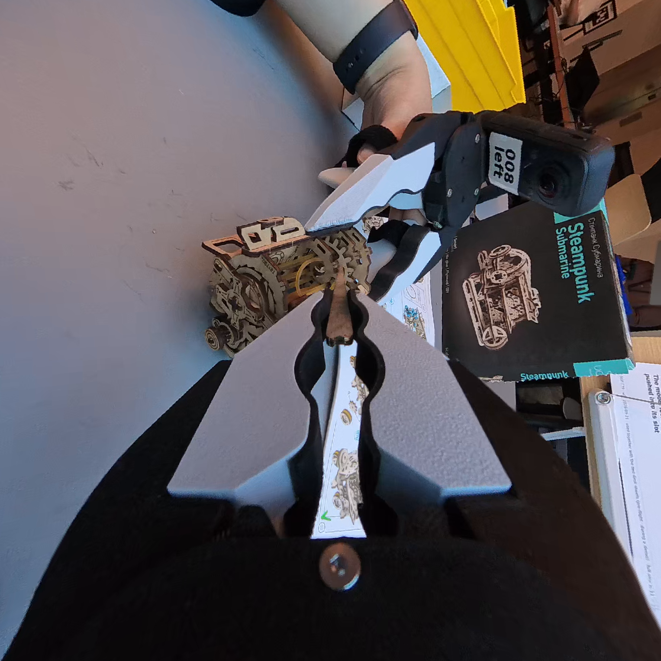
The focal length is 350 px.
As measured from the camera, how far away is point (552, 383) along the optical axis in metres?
1.675

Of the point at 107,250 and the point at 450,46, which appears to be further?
the point at 450,46

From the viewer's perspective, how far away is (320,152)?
1.005ft

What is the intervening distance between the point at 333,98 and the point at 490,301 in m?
0.263

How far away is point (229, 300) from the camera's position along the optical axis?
17.8 cm

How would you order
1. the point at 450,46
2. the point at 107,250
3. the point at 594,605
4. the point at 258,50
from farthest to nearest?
1. the point at 450,46
2. the point at 258,50
3. the point at 107,250
4. the point at 594,605

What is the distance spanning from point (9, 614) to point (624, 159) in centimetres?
369.7

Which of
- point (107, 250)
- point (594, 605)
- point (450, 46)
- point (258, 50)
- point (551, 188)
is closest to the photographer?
point (594, 605)

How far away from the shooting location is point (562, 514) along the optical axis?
0.059 m

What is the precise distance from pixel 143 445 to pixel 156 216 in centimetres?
16.2

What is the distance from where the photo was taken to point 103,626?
47mm

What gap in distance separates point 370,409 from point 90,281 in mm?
159

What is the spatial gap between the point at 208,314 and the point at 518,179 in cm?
22.7

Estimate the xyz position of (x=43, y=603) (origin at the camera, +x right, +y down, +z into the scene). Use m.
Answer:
(-0.041, 0.039, 0.053)

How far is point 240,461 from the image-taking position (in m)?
0.071

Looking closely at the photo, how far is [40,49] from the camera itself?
0.171 meters

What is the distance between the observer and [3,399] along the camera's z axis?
145 mm

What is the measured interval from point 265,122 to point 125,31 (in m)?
0.095

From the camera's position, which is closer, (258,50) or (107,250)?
(107,250)

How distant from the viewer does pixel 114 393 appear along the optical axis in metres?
0.172

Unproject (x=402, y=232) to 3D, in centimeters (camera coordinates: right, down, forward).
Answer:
(5.6, -7.6, 26.4)

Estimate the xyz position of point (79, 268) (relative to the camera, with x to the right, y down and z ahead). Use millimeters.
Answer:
(-118, -30, 170)

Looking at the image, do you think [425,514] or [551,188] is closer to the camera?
[425,514]
